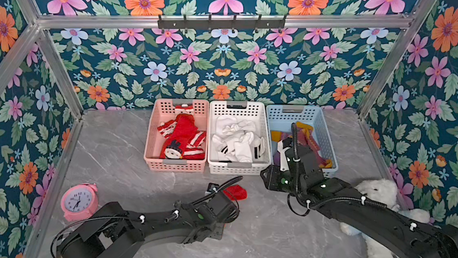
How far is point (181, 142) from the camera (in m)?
1.065
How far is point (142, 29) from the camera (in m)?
0.986
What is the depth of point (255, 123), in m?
1.162
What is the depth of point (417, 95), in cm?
96.2
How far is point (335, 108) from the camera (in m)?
1.262
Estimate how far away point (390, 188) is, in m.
0.898
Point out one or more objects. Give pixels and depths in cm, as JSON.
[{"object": "white sock", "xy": [236, 140], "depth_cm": 105.1}, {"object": "maroon sock yellow toe", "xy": [304, 131], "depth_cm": 107.2}, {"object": "pink plastic basket", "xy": [176, 141], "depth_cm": 106.0}, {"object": "white plastic basket", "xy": [238, 133], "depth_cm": 108.9}, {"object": "black hook rail", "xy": [260, 23], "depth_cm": 91.9}, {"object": "blue plastic basket", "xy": [313, 132], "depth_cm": 115.1}]
